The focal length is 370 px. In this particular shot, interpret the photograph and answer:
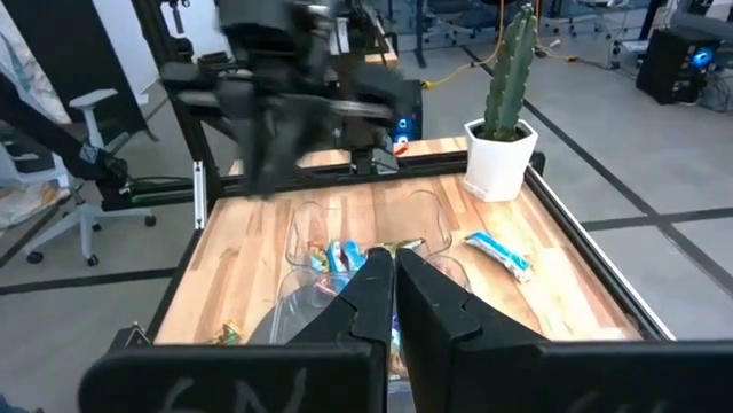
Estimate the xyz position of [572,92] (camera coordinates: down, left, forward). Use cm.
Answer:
(-98.5, -186.0, 332.1)

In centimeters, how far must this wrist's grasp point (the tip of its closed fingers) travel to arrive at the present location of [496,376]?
6.3

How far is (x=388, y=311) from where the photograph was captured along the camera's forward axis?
69 mm

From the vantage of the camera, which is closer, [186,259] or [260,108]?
[260,108]

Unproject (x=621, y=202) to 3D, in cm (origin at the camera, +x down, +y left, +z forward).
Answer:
(0.0, -142.6, 205.4)

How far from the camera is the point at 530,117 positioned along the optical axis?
9.838ft

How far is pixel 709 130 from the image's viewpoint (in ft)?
8.448

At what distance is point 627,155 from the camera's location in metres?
2.424

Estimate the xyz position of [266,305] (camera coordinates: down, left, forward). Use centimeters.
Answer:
(17.2, 16.4, 62.5)

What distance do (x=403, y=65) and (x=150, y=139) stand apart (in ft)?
9.040

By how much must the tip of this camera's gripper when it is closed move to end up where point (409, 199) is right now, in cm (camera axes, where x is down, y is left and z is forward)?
(-2.7, -9.0, 72.4)

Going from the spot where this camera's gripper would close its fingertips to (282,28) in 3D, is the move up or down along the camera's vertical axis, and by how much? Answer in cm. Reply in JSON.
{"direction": "up", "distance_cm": 12.9}

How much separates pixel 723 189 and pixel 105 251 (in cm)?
346.9

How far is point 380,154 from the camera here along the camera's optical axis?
0.905 meters

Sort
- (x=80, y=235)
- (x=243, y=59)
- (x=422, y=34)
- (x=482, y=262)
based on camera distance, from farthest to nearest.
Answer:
(x=422, y=34), (x=80, y=235), (x=482, y=262), (x=243, y=59)

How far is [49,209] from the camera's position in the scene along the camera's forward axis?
2.485 m

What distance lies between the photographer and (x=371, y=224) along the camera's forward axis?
773mm

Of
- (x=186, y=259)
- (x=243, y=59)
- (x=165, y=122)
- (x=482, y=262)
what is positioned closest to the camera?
(x=243, y=59)

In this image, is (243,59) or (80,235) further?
(80,235)

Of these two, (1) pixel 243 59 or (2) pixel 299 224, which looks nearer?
(1) pixel 243 59

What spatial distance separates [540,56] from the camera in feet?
13.687

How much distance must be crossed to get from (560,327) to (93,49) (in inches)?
136.76

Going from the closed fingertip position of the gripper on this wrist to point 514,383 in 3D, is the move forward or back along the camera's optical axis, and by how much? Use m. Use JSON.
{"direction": "back", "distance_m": 0.067}

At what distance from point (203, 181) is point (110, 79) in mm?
2790

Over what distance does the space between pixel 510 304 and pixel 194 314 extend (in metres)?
0.516

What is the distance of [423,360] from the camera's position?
77 millimetres

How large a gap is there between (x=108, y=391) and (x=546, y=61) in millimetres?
4715
